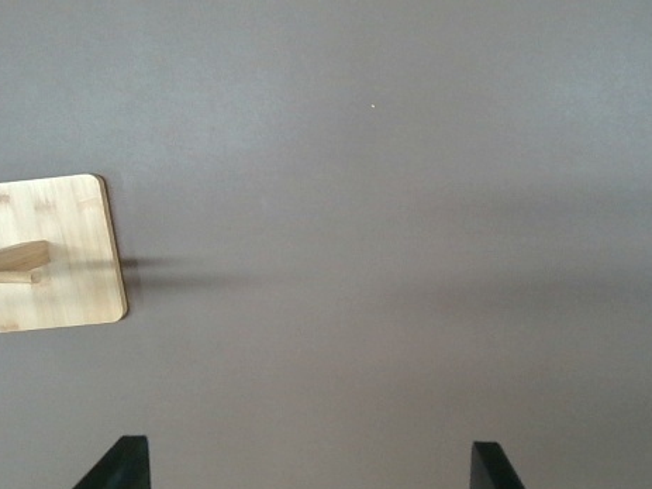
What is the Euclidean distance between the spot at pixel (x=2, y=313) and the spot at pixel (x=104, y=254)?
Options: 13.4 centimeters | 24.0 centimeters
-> 13.4 centimeters
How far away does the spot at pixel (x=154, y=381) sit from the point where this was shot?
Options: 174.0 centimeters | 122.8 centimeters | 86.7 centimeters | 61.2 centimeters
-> 61.2 centimeters
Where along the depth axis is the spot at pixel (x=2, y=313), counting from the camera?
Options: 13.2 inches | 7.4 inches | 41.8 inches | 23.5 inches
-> 23.5 inches
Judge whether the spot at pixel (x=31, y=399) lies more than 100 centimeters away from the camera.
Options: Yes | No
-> No
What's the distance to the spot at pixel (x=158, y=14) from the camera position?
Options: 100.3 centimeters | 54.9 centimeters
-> 54.9 centimeters
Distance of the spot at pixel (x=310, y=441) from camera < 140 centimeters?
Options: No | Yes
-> Yes
